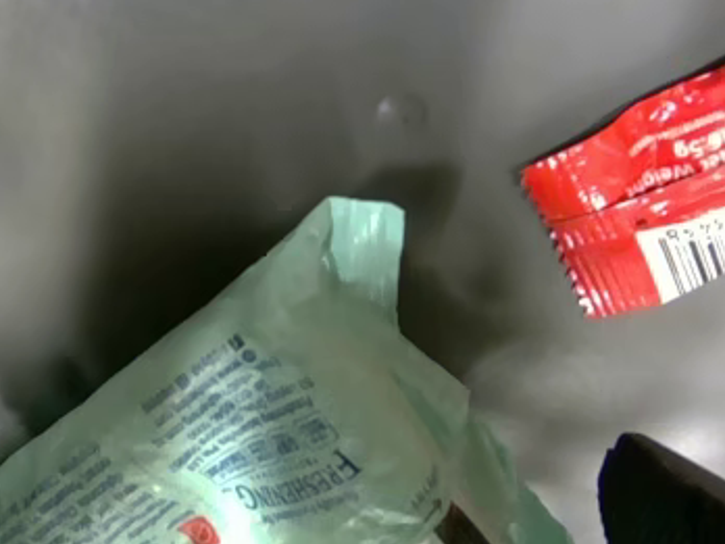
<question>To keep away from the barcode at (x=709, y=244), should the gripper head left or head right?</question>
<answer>left</answer>
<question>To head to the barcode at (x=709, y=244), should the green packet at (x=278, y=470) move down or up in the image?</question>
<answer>up</answer>
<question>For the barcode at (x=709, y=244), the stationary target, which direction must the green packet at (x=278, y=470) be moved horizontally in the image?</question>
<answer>right</answer>
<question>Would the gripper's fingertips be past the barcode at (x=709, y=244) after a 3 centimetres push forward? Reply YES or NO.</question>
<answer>YES</answer>
